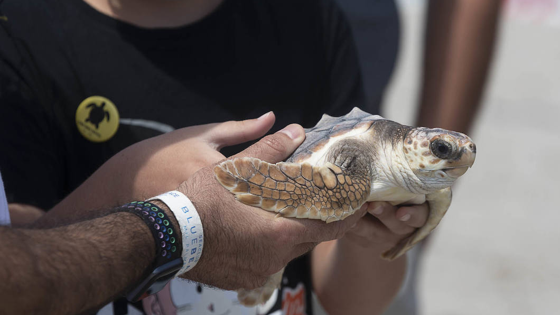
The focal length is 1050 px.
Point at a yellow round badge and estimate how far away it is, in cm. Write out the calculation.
Pixel: (96, 119)
Endpoints: (91, 95), (102, 140)
Size in pixels = √((102 − 91)² + (140 − 95)²) = 46 px
Physical size ≈ 4.1 cm
Distance from the camera = focal length × physical size ÷ size in pixels = 1050 × 4.1 ÷ 46 = 93.6 cm
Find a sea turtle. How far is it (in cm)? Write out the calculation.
Pixel: (353, 175)
Endpoints: (236, 195), (475, 151)
Size in pixels = √((475 − 236)² + (195 − 151)²) = 243 px
Physical size ≈ 21.3 cm
Distance from the camera = focal length × physical size ÷ size in pixels = 1050 × 21.3 ÷ 243 = 92.0 cm
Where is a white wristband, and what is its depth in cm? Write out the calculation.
Pixel: (186, 227)
Endpoints: (175, 190), (196, 264)
Size in pixels = √((196 − 175)² + (264 − 190)²) = 77 px
Physical size ≈ 5.8 cm
Distance from the camera = focal length × physical size ÷ size in pixels = 1050 × 5.8 ÷ 77 = 79.1 cm
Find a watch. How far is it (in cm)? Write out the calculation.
Pixel: (163, 249)
Endpoints: (154, 204), (158, 291)
Size in pixels = √((158 − 154)² + (291 − 204)²) = 87 px
Physical size ≈ 6.5 cm
Distance from the camera = focal length × physical size ÷ size in pixels = 1050 × 6.5 ÷ 87 = 78.4 cm
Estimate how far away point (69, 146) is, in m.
0.94
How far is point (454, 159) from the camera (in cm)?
91.3
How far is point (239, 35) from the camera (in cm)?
102.2
